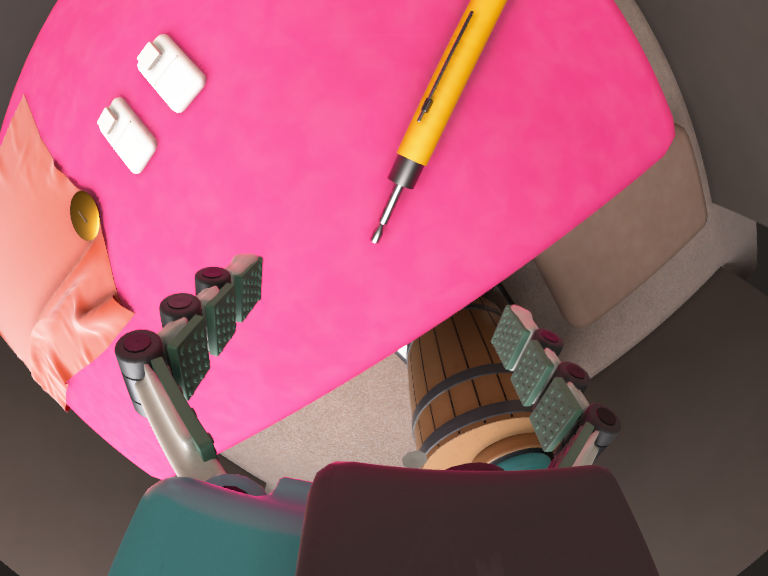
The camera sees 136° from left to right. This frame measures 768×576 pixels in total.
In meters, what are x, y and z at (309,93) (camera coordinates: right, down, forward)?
(-0.082, -0.215, 0.306)

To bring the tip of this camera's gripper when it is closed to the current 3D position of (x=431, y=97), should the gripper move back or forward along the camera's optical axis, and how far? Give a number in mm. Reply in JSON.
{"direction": "forward", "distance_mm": 133}

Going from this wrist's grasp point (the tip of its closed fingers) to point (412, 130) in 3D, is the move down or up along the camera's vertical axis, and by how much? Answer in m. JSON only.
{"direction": "up", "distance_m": 0.169}

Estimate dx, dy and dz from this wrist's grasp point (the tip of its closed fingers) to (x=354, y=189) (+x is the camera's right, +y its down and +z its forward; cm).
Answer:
(-3.4, -11.9, 20.7)

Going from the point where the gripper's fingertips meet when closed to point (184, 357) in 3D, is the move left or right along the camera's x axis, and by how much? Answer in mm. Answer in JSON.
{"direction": "left", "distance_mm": 58}

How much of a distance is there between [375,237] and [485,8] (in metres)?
0.290

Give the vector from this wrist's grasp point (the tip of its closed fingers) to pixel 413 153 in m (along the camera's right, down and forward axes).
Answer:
(0.030, -0.145, 0.163)

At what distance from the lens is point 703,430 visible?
82.2 centimetres

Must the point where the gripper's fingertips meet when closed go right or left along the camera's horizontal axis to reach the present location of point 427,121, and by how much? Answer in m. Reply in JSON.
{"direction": "right", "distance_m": 0.044}

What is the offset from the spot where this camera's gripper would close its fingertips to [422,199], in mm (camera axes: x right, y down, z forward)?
(44, -108, 212)

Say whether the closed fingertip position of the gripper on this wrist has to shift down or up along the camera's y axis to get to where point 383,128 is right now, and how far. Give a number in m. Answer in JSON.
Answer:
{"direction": "up", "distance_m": 0.181}

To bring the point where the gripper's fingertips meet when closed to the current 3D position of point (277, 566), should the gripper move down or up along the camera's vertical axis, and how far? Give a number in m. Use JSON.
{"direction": "down", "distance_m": 0.027}

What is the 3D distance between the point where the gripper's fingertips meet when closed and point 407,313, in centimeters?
28.3

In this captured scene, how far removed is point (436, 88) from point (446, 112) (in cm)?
2.8

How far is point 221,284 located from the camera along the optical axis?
0.110 meters

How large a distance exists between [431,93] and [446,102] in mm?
18

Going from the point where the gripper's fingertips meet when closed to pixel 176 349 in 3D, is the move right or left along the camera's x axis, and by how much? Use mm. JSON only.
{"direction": "left", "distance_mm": 57}

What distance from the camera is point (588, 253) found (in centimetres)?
90.8

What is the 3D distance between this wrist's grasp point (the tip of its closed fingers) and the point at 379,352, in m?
0.329

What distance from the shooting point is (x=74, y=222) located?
13.69 inches
